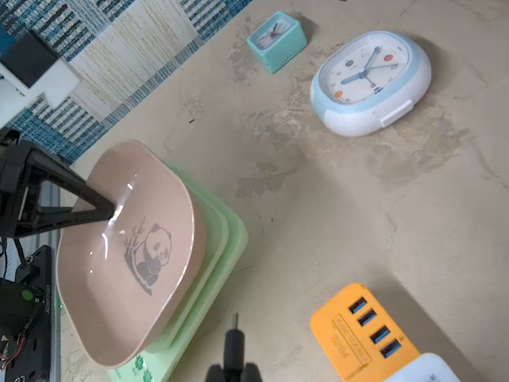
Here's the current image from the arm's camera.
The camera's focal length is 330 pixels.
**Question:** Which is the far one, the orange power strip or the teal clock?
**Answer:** The teal clock

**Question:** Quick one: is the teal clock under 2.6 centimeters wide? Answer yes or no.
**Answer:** No

